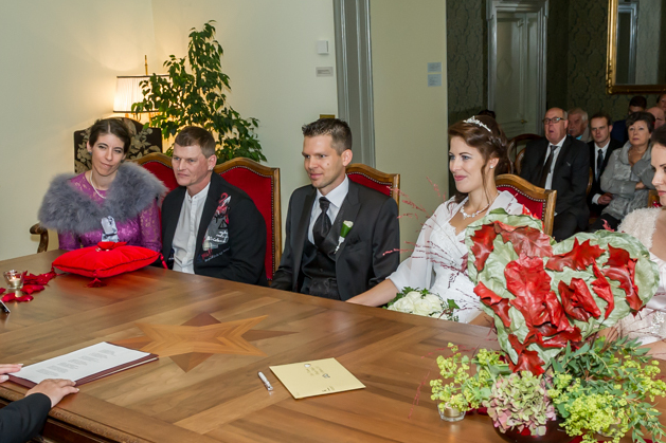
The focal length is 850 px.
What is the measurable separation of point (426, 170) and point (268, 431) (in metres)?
4.23

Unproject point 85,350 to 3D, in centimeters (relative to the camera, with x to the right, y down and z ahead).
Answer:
(-67, 35, 230)

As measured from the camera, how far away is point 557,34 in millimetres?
10123

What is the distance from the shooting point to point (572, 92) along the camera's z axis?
10.3m

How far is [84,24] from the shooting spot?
5.97 meters

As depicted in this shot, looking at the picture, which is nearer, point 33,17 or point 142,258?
point 142,258

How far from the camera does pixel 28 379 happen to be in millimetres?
2103

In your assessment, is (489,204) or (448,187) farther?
(448,187)

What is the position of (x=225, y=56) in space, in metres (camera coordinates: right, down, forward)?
(-0.73, -1.11, 5.87)

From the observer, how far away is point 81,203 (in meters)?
3.65

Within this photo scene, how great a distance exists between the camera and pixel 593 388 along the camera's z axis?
4.74 feet

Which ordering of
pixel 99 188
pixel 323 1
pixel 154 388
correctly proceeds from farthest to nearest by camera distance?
pixel 323 1 > pixel 99 188 > pixel 154 388

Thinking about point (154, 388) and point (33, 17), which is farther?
point (33, 17)

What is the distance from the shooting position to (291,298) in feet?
9.05

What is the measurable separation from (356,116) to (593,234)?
395 centimetres

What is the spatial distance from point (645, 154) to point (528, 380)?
4.80 m

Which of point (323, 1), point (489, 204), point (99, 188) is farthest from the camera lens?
point (323, 1)

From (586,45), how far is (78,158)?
6.69 m

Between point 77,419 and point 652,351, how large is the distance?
5.04 feet

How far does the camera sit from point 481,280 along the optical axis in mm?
1434

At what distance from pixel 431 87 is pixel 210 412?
428cm

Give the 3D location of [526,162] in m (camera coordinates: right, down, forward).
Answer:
(1.42, -0.43, 6.21)

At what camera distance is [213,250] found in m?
3.57
